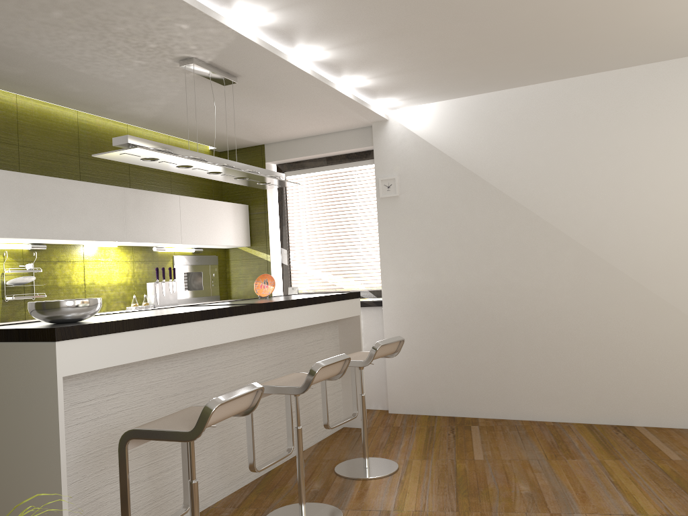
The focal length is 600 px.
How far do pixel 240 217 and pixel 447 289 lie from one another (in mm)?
2248

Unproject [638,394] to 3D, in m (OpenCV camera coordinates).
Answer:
(2.25, 1.04, 4.55)

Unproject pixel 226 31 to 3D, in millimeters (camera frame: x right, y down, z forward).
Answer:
(-651, -1259, 3309)

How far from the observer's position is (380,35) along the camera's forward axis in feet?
12.2

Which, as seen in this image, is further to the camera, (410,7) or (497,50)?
(497,50)

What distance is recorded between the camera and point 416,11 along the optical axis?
3393 mm

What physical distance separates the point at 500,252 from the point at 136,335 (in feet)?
10.6

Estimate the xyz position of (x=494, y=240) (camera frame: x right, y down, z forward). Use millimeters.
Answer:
(1265, -150, 5021)

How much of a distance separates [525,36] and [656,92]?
1.36m

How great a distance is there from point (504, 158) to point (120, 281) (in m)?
3.39

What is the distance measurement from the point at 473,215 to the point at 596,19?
1.88m

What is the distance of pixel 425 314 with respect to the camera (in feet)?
17.3

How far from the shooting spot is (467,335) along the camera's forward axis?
512 cm

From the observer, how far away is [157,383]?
310 cm

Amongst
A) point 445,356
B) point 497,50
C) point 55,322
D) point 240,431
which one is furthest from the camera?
point 445,356

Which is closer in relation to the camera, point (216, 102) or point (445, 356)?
point (216, 102)

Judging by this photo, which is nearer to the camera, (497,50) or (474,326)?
(497,50)

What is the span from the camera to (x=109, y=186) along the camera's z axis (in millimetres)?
4542

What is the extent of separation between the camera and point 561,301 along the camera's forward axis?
479 cm

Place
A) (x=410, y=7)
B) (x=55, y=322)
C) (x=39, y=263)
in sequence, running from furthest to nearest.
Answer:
(x=39, y=263), (x=410, y=7), (x=55, y=322)

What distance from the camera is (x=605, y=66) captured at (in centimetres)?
453

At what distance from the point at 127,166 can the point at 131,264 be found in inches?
33.3

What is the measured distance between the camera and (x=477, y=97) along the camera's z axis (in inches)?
200
